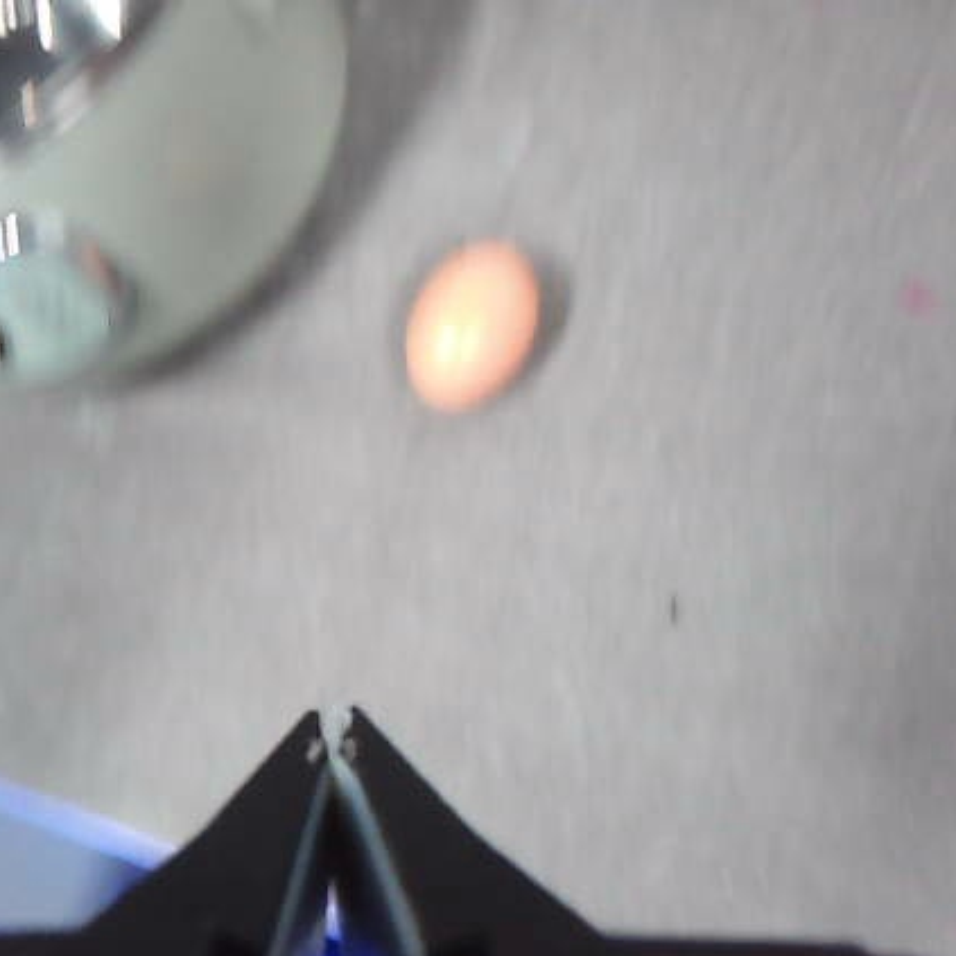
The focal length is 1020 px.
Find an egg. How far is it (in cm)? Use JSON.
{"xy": [475, 317], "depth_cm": 35.3}
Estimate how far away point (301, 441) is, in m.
0.400
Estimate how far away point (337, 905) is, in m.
0.116
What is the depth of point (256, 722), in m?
0.370
